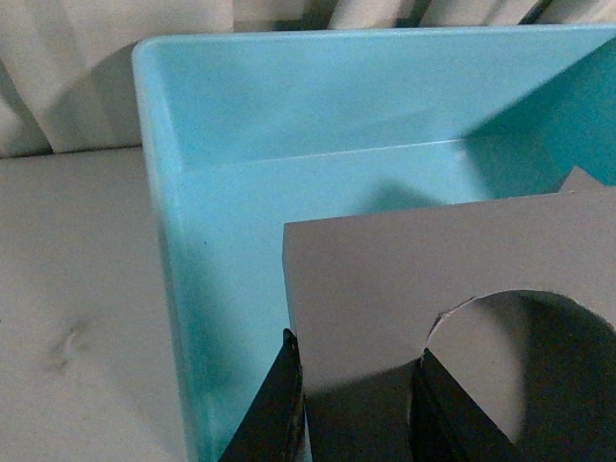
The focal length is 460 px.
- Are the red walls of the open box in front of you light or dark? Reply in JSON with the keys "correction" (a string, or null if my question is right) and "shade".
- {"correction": "The box's walls are light blue, not red.", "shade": "light"}
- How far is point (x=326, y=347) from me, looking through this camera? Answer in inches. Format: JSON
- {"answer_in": 3.4}
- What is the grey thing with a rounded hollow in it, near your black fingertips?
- a block with a round recess
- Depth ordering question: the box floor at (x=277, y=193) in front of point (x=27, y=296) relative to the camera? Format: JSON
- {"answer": false}
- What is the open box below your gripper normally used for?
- holding or storing things
